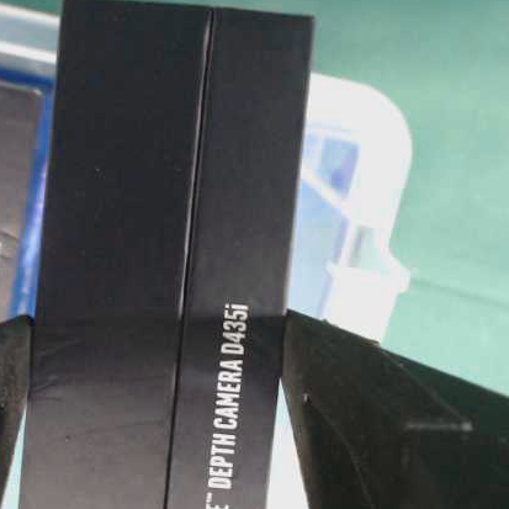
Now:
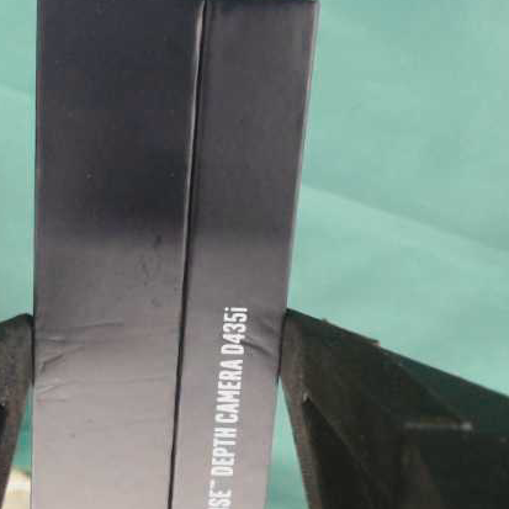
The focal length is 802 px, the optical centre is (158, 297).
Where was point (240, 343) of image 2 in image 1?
moved
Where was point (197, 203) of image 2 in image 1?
moved
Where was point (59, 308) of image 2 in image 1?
moved
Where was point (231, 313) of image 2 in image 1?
moved
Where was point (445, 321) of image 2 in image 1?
out of view
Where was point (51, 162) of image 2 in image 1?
moved
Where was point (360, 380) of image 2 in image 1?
on the gripper
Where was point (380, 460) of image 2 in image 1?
on the gripper
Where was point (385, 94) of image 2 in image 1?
out of view
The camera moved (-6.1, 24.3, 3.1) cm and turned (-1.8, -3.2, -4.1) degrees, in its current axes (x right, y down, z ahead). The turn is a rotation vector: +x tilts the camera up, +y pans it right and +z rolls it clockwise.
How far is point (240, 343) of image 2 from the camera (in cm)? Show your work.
Match in image 1: it moved, so can't triangulate
Estimated depth ≈ 16.4 cm
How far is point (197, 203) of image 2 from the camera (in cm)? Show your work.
Match in image 1: it moved, so can't triangulate
Estimated depth ≈ 15.3 cm
